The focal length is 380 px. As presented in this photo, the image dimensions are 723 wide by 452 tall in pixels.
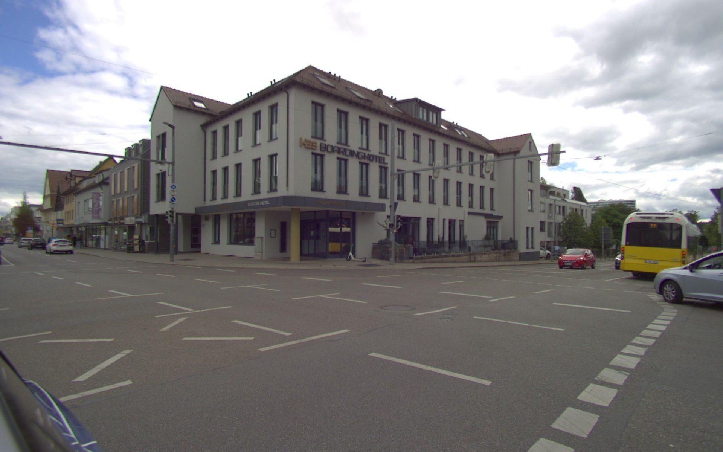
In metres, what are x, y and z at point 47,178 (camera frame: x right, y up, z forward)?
(-65.47, 9.49, 79.64)

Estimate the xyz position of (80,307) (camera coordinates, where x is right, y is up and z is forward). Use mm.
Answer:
(-6072, -1786, 8289)

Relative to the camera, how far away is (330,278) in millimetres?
15826

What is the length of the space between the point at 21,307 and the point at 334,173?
18154 mm

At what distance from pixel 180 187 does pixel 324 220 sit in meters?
12.0

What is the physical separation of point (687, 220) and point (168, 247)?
3722 centimetres

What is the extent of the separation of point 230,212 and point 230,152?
198 inches

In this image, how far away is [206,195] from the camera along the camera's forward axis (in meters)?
31.0

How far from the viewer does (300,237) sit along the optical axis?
23218 mm

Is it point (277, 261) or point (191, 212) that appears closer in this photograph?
point (277, 261)

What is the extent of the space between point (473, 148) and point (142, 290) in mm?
33835

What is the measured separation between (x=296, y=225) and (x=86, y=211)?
46544mm

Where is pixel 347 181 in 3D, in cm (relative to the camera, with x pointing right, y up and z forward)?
(-57, 289, 2567)

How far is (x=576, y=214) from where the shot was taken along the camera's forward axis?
58571 mm

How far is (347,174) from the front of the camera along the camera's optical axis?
25704 millimetres

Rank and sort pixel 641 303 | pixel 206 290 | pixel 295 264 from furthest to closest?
1. pixel 295 264
2. pixel 206 290
3. pixel 641 303

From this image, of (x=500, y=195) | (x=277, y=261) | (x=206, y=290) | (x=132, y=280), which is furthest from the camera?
(x=500, y=195)

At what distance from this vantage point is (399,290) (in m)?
11.8

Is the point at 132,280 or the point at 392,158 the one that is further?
the point at 392,158

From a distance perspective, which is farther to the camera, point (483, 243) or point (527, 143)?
point (527, 143)

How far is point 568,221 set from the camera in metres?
65.2

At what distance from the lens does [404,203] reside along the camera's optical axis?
1182 inches

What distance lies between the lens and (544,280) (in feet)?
56.8
